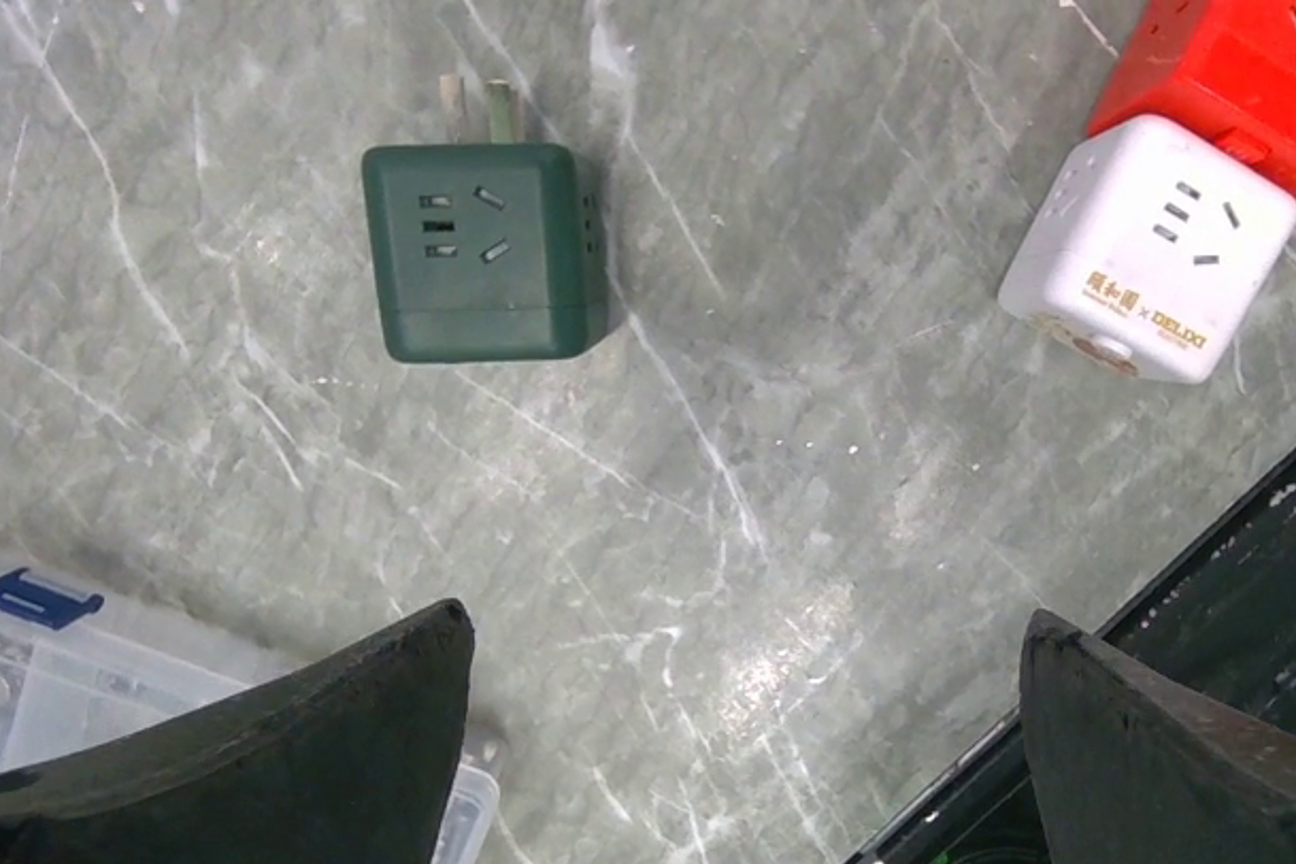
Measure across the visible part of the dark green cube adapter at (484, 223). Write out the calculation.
Physical size ≈ 5.6 cm
Endpoints: (481, 145), (490, 359)
Size in the image = √((490 − 481)² + (359 − 145)²) = 214 px
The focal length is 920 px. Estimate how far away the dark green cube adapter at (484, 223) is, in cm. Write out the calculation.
Depth = focal length × physical size / size in the image = 920 × 5.6 / 214 = 24.1 cm
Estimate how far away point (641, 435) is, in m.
0.319
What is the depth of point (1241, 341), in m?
0.319
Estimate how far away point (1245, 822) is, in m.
0.076
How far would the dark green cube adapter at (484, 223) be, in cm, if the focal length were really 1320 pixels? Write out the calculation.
Depth = focal length × physical size / size in the image = 1320 × 5.6 / 214 = 34.5 cm
